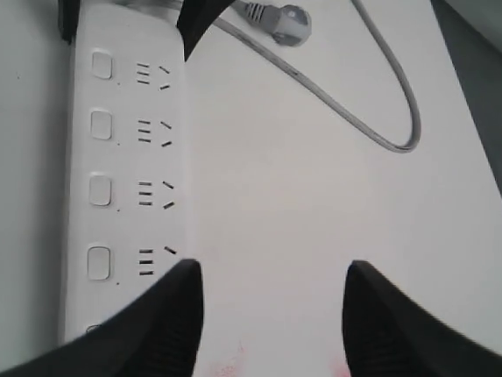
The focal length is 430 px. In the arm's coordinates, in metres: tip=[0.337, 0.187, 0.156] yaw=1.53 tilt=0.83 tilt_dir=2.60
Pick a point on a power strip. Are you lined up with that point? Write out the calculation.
Power strip: at (126, 230)
Where the gripper would land if it went straight down: (129, 331)
Gap right in the image ≈ -0.015 m
Gap up in the image ≈ 0.054 m
Image right, in the arm's axes = (cos(yaw), sin(yaw)) = (cos(1.53), sin(1.53)) = (0.041, 0.999)
Image up, in the arm's axes = (-sin(yaw), cos(yaw)) = (-0.999, 0.041)
Move = gap right * image right + gap up * image up = -0.015 * (0.041, 0.999) + 0.054 * (-0.999, 0.041) = (-0.055, -0.013) m
Target = tip + move = (0.337, 0.187) + (-0.055, -0.013) = (0.282, 0.174) m
Length of the move = sqrt((-0.055)^2 + (-0.013)^2) = 0.057 m
Lined up (within 0.02 m)? 0.057 >= 0.02, so no
